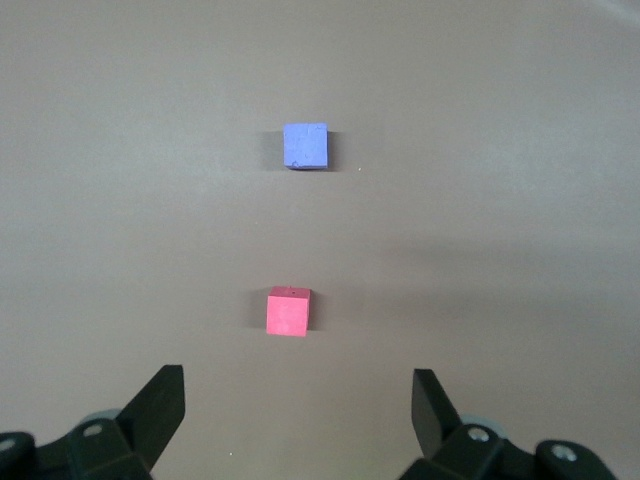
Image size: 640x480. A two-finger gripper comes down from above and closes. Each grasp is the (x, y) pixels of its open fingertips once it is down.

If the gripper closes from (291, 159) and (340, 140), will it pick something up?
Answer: No

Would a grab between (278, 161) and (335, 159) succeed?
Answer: Yes

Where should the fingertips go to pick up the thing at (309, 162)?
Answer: [[279, 148], [334, 147]]

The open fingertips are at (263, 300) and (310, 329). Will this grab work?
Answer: Yes

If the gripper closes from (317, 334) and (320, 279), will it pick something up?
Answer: No

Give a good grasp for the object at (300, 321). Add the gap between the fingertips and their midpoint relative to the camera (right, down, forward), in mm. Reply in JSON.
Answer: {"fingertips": [[264, 307], [314, 311]], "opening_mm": 79, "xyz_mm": [-52, 102, 606]}

